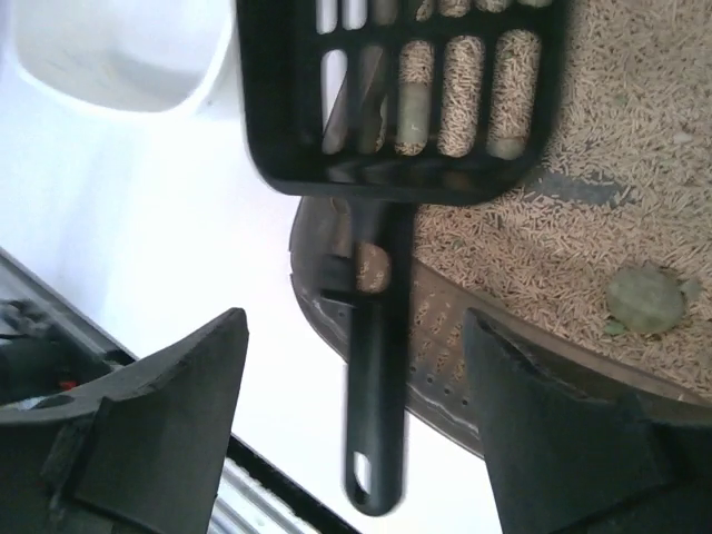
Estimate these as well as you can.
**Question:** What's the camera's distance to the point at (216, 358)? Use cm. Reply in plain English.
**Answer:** 11.7 cm.

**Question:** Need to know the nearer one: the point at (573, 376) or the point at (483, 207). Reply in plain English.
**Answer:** Closer: the point at (573, 376)

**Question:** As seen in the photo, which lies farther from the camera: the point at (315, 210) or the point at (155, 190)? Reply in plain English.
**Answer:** The point at (155, 190) is further.

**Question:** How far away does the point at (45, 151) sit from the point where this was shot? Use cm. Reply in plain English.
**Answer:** It's roughly 49.9 cm from the lens.

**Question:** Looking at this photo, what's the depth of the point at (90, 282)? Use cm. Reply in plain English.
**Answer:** Approximately 46.3 cm.

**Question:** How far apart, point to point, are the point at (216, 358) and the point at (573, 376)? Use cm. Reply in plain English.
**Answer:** About 8.7 cm.

